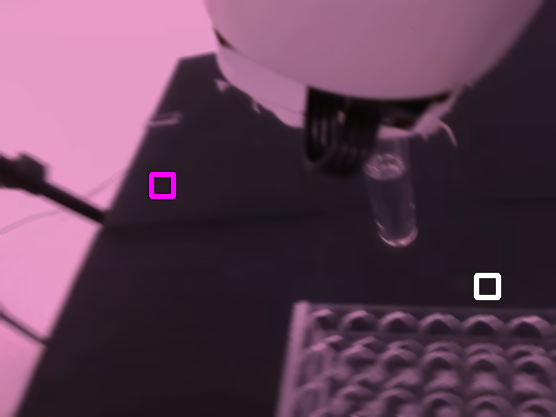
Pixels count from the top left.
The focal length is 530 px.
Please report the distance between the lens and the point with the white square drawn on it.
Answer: About 40.1 centimetres.
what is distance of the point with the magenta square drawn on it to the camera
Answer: About 58.8 centimetres.
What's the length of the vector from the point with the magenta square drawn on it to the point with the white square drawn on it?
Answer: About 35.2 centimetres.
